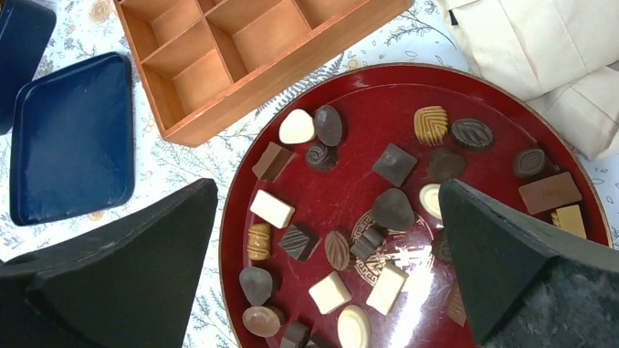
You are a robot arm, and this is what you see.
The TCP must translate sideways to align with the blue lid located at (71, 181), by 30 cm left.
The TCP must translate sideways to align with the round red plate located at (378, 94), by 4 cm right.
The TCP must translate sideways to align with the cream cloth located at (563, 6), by 17 cm right.
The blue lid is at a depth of 46 cm.
